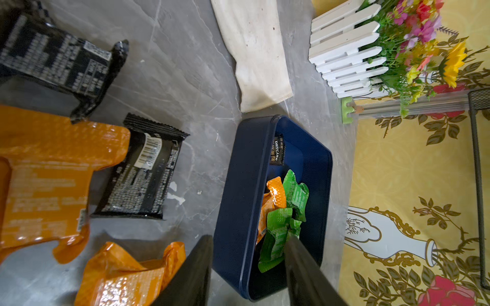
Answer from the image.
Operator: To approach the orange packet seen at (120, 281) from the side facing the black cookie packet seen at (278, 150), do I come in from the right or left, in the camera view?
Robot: right
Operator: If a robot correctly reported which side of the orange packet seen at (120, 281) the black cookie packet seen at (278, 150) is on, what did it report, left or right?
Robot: right
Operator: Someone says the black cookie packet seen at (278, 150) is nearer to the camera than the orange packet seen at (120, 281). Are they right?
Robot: no
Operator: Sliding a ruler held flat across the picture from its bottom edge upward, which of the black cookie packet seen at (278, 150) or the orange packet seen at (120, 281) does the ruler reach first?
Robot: the orange packet
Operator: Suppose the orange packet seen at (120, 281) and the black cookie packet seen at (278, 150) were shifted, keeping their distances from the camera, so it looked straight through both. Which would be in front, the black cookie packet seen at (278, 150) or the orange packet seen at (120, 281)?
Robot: the orange packet
